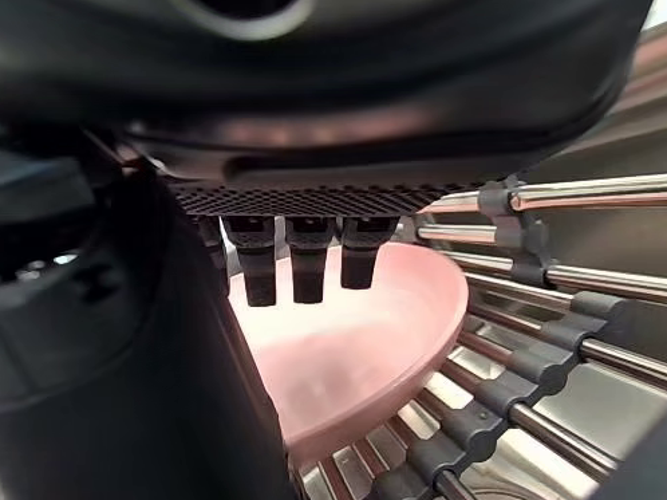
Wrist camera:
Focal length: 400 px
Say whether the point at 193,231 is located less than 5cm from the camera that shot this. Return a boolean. False
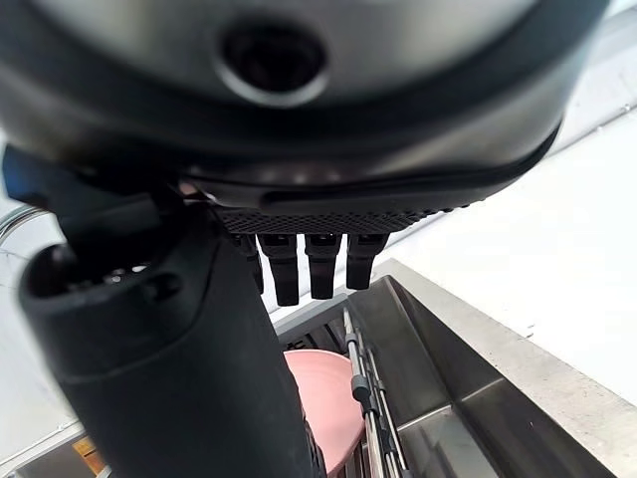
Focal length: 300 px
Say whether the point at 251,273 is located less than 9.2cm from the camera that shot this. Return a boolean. True
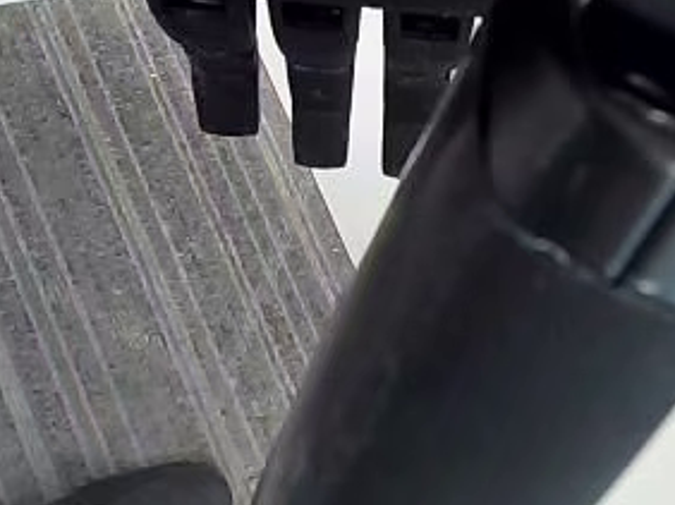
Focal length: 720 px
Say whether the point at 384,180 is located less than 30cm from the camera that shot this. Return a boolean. False
